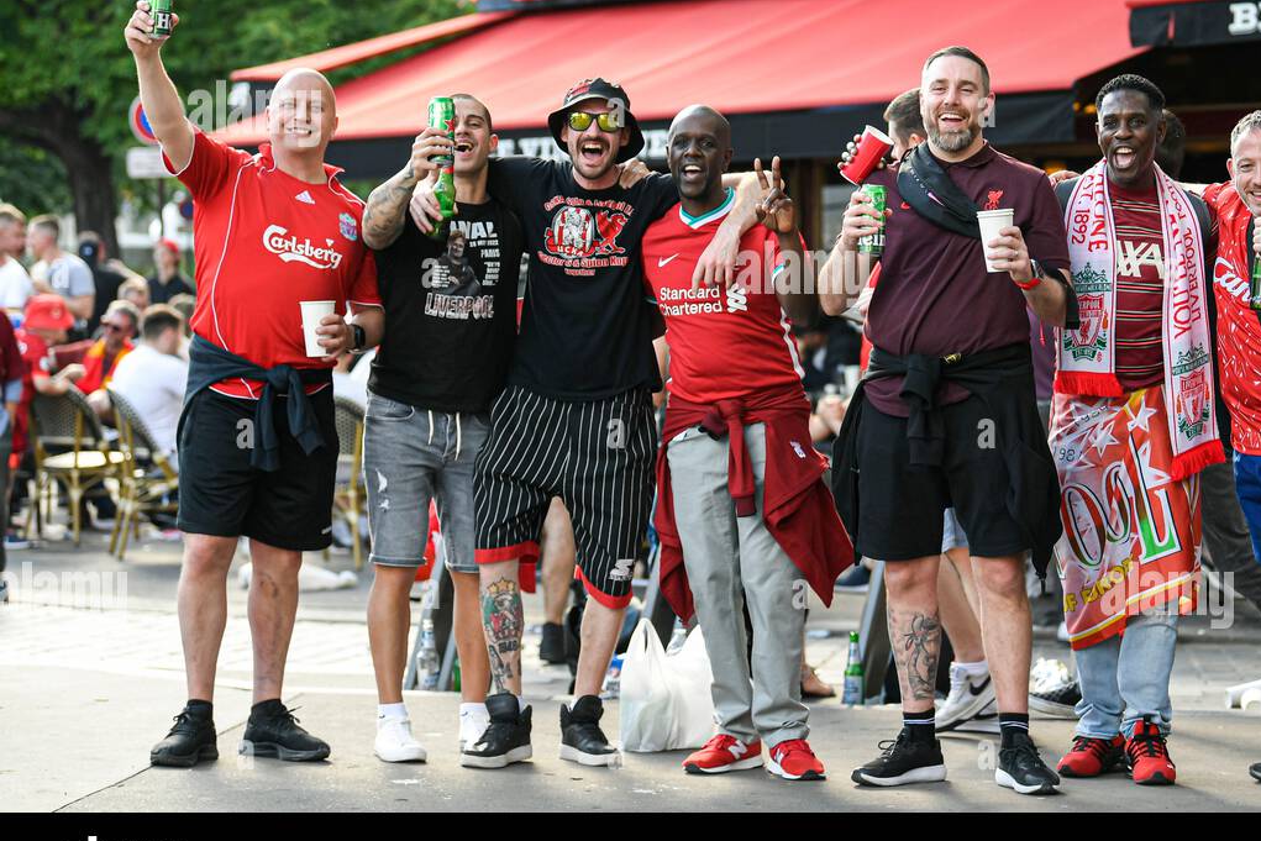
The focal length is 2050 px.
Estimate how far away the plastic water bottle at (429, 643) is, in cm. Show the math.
Endpoints: (432, 608), (429, 690)
True span ≈ 34.0 cm
Span in the image = √((432 − 429)² + (690 − 608)²) = 82 px
Distance from the camera = focal length × true span ÷ span in the image = 2050 × 34.0 ÷ 82 = 850.0 cm
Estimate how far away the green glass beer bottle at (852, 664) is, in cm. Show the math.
Endpoints: (852, 631), (852, 706)
True span ≈ 29.0 cm
Span in the image = 706 − 631 = 75 px
Distance from the camera = focal length × true span ÷ span in the image = 2050 × 29.0 ÷ 75 = 792.7 cm
